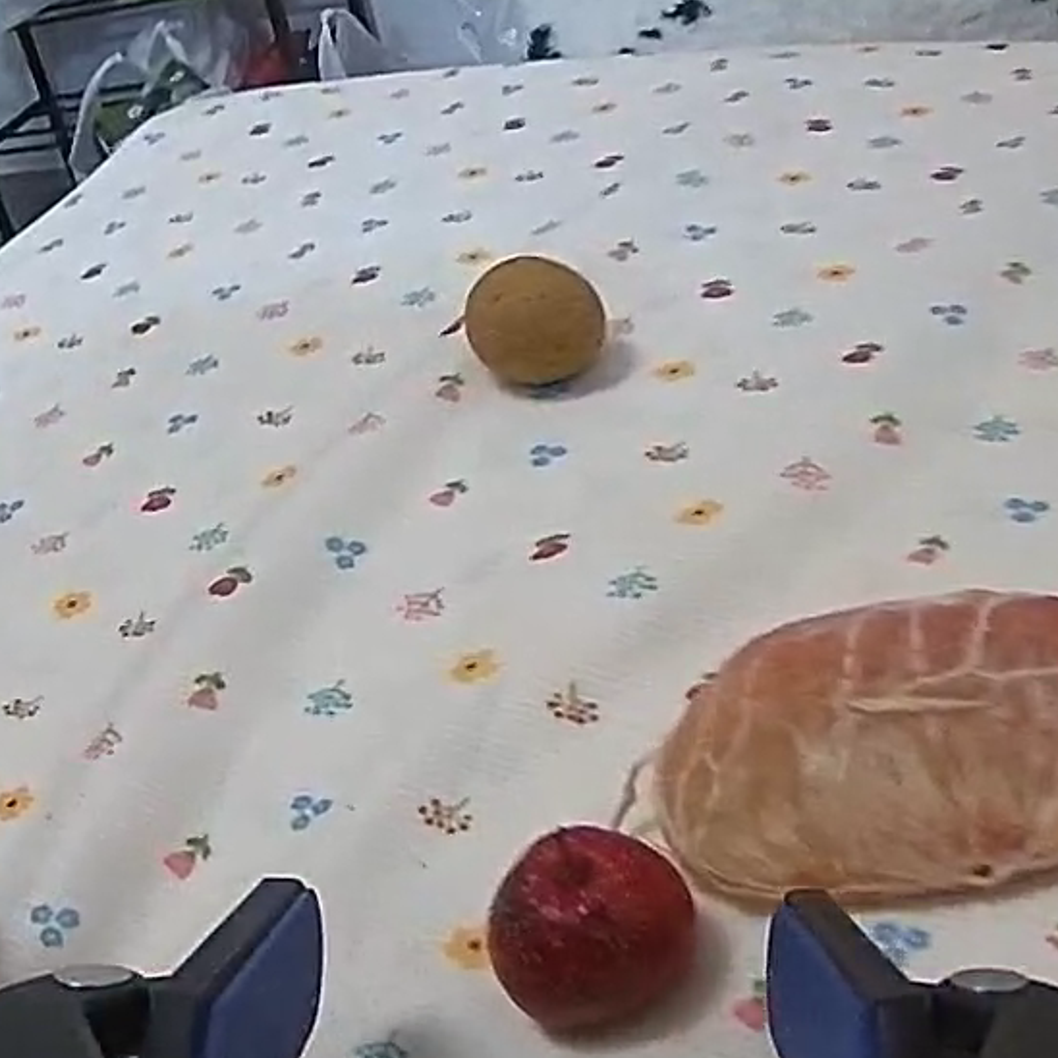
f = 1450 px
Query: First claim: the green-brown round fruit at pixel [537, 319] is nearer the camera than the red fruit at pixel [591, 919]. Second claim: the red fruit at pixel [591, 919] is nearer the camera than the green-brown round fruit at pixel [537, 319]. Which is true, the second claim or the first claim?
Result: The second claim
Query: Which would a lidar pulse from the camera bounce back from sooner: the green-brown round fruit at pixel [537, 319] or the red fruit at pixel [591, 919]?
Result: The red fruit
